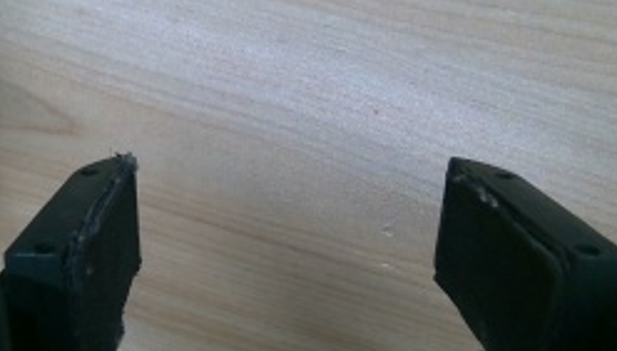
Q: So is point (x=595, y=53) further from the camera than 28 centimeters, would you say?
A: No
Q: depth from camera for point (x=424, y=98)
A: Approximately 15.3 centimeters
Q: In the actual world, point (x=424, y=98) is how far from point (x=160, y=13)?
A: Approximately 7.7 centimeters
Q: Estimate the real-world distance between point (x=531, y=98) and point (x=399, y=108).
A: Approximately 3.7 centimeters
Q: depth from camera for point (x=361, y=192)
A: Approximately 14.6 centimeters
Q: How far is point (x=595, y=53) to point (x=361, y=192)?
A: Approximately 8.0 centimeters
